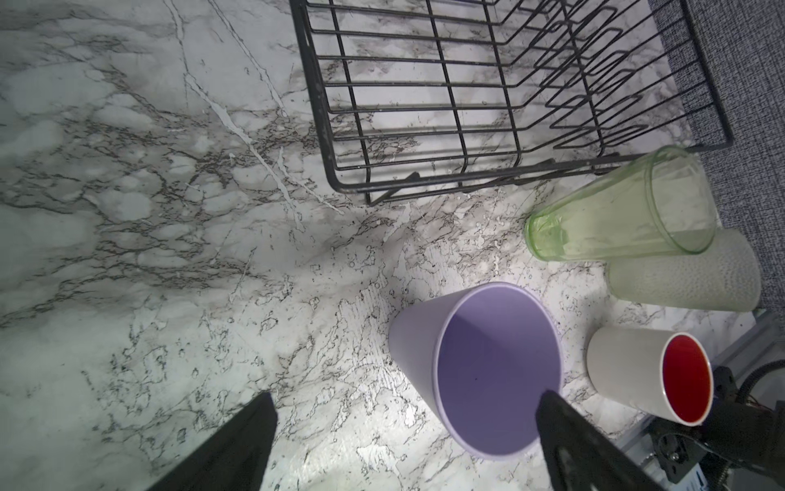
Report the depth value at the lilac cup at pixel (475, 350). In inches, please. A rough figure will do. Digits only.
9

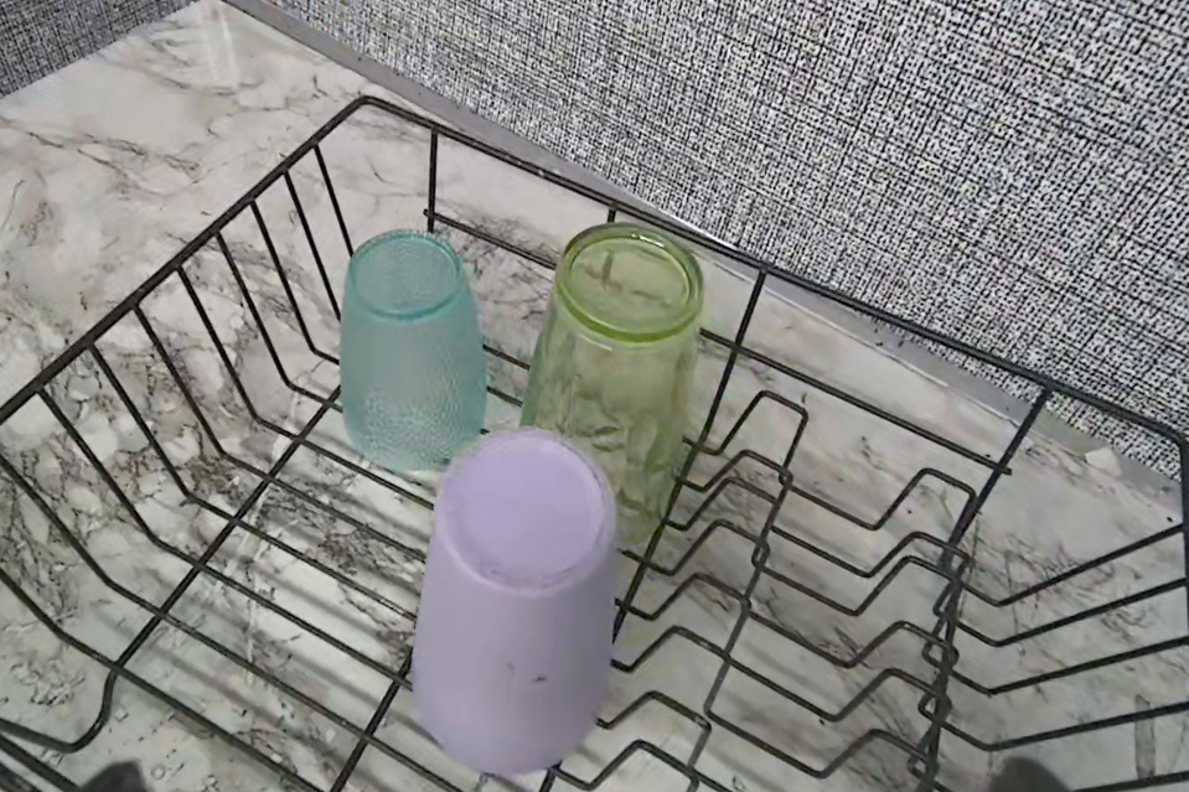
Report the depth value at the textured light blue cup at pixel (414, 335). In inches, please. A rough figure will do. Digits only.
15

